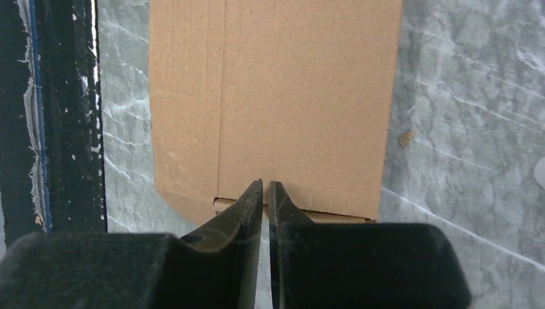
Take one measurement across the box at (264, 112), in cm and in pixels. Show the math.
Actual size ≈ 13.6 cm
Endpoints: (151, 112), (389, 112)
Size in the image = 389 - 151 = 238 px
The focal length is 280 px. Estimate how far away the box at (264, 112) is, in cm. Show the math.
Depth = focal length × actual size / size in the image = 280 × 13.6 / 238 = 16.0 cm
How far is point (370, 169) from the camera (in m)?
0.145
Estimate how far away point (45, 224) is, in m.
0.258
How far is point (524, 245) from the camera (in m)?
0.178
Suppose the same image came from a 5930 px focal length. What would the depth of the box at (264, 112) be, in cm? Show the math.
Depth = focal length × actual size / size in the image = 5930 × 13.6 / 238 = 338.9 cm
